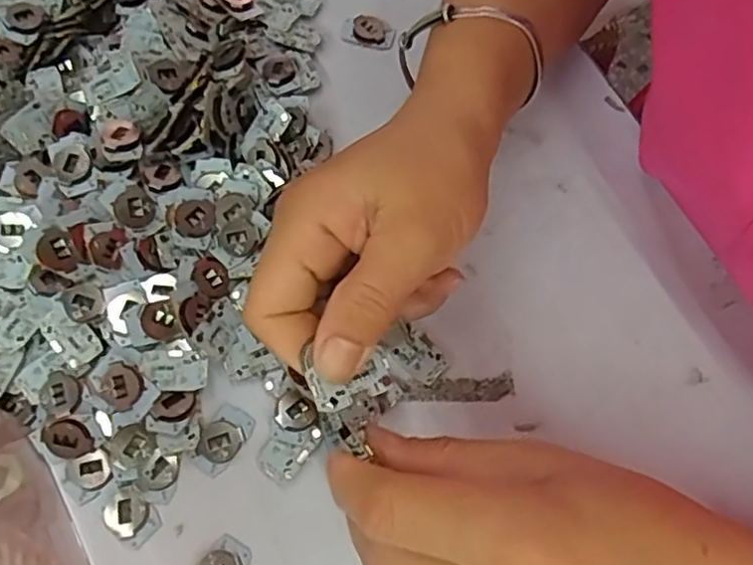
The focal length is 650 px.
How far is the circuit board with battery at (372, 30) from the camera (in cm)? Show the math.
Edge pixels: (343, 25), (396, 36)
Real span ≈ 3.1 cm
Apparent span = √((396 - 343)² + (36 - 25)²) = 54 px
Depth = focal length · real span / apparent span = 650 · 3.1 / 54 = 37.3 cm
